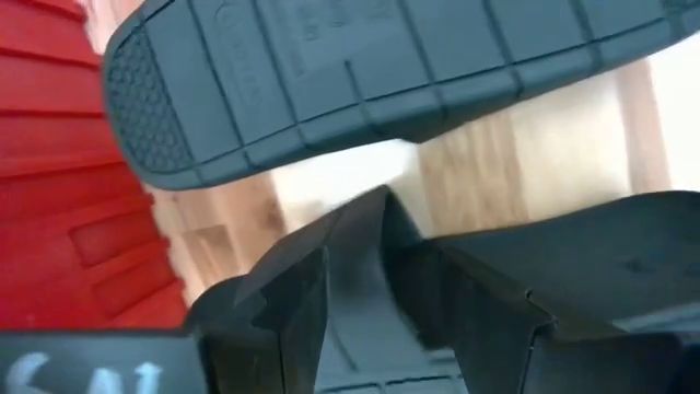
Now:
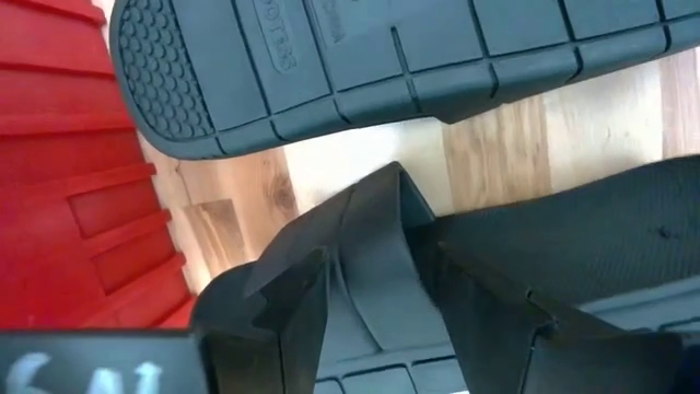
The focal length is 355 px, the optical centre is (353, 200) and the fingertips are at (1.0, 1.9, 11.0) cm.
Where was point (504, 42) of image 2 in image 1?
[450, 68]
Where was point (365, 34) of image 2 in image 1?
[323, 68]
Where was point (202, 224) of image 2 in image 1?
[200, 250]
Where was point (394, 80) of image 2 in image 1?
[350, 109]
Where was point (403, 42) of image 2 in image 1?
[357, 74]
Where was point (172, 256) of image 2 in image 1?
[171, 281]
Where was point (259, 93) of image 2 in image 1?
[232, 127]
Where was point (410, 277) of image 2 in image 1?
[389, 296]
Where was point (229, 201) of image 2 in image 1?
[223, 227]
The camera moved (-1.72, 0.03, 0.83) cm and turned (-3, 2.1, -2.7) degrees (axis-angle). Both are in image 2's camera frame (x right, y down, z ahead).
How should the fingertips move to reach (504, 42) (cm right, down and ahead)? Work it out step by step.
Match in image 1: (450, 68)
Lens distortion: small
Without the rotation = (450, 68) rotated by (3, -2.1, 2.7) degrees = (445, 52)
Parallax in x = 445 - 504 = -59 px
Pixels from centre = 445 - 353 = 92 px
Depth = (focal length · move right - pixels from centre · move ahead) / parallax = (355 · (-1.72) - 92 · 0.83) / (-59) = (-610.6 - 76.36) / (-59) = -686.96 / (-59) = 11.6 cm
Right of the camera = (x - centre x) · depth / focal length = (504 - 353) · 11.6 / 355 = 4.9 cm
Down from the camera = (y - centre y) · depth / focal length = (42 - 200) · 11.6 / 355 = -5.2 cm
Offset = (right, down, depth) - fingertips = (4.9, -5.2, 11.6) - (1.0, 1.9, 11.0) = (3.9, -7.1, 0.6) cm
Is that point where the fingertips would close? no
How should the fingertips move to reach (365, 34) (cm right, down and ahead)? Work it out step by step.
Match in image 1: (323, 68)
Lens distortion: small
Without the rotation = (323, 68) rotated by (3, -2.1, 2.7) degrees = (316, 44)
Parallax in x = 316 - 365 = -49 px
Pixels from centre = 316 - 353 = -37 px
Depth = (focal length · move right - pixels from centre · move ahead) / parallax = (355 · (-1.72) - (-37) · 0.83) / (-49) = (-610.6 - (-30.71)) / (-49) = -579.89 / (-49) = 11.8 cm
Right of the camera = (x - centre x) · depth / focal length = (365 - 353) · 11.8 / 355 = 0.4 cm
Down from the camera = (y - centre y) · depth / focal length = (34 - 200) · 11.8 / 355 = -5.5 cm
Offset = (right, down, depth) - fingertips = (0.4, -5.5, 11.8) - (1.0, 1.9, 11.0) = (-0.6, -7.4, 0.8) cm
Is that point where the fingertips would close? no
